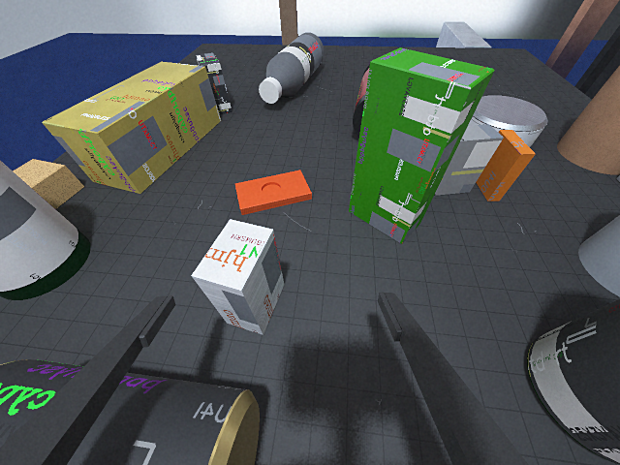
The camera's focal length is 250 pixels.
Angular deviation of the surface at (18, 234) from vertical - 0°
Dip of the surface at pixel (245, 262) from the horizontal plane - 0°
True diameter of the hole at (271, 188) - 2 cm
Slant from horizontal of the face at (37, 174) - 0°
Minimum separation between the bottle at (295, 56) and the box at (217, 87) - 5 cm
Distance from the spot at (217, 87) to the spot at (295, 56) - 13 cm
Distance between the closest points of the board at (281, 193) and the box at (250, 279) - 7 cm
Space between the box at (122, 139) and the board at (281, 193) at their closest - 9 cm
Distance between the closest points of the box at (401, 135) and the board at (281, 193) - 4 cm
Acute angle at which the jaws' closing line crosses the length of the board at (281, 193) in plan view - 16°
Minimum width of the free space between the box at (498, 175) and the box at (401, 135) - 8 cm
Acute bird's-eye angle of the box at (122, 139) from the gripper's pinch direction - 70°
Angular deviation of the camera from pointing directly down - 39°
